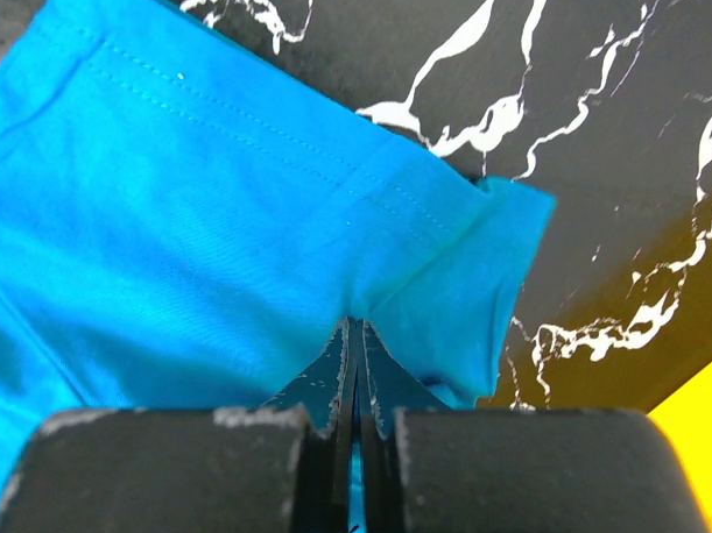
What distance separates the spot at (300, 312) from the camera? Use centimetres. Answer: The spot at (300, 312) sits about 14.8 centimetres away.
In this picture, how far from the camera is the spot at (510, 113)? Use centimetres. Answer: Estimated at 14.5 centimetres.
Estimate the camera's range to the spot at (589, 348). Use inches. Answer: The spot at (589, 348) sits about 7.0 inches away.
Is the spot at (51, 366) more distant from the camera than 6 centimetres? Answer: yes
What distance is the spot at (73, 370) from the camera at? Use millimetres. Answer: It's about 138 millimetres away.
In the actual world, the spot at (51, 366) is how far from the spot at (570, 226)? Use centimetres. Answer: Close to 17.6 centimetres.
